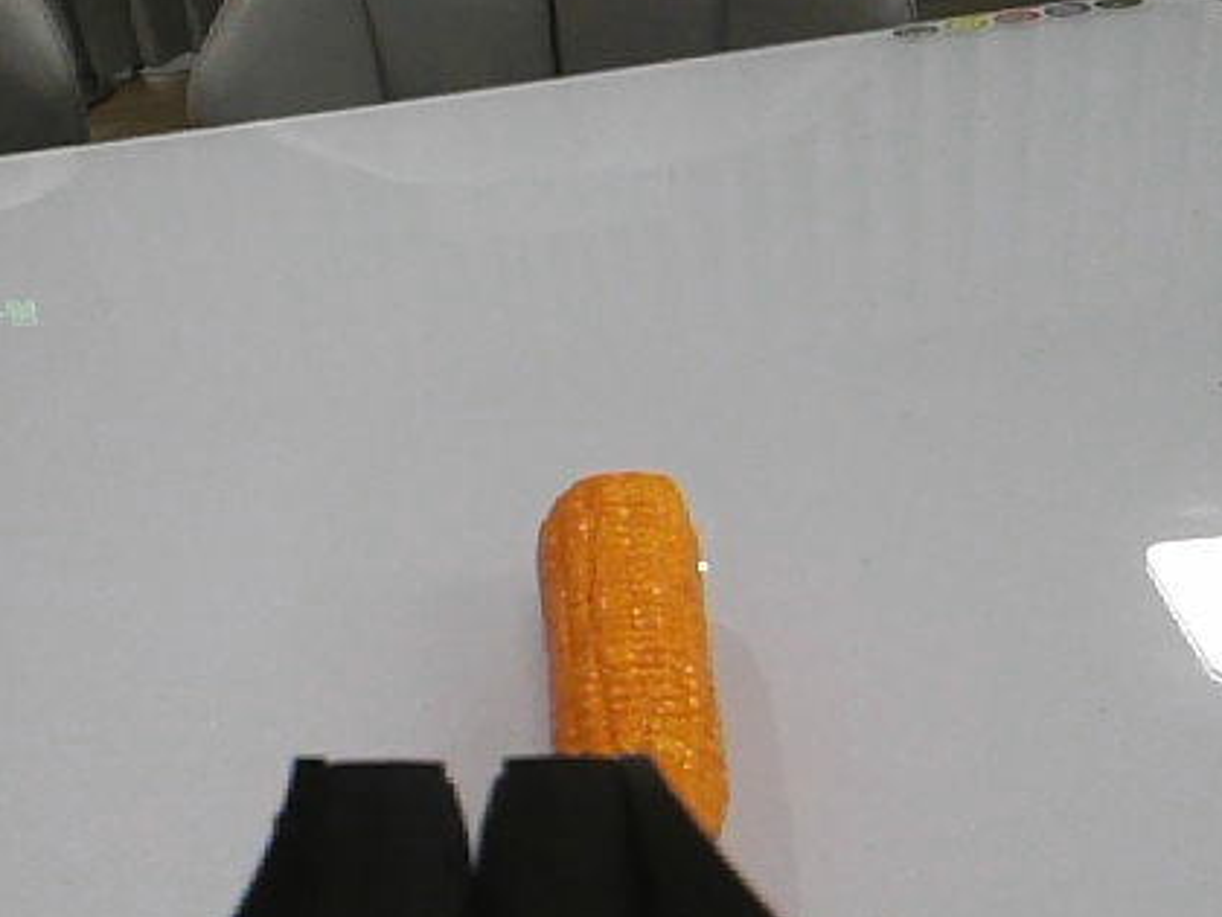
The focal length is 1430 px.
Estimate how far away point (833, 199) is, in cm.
64.2
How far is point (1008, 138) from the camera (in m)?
0.67
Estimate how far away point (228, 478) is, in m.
0.51
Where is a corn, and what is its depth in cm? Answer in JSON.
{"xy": [621, 554], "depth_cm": 35.7}
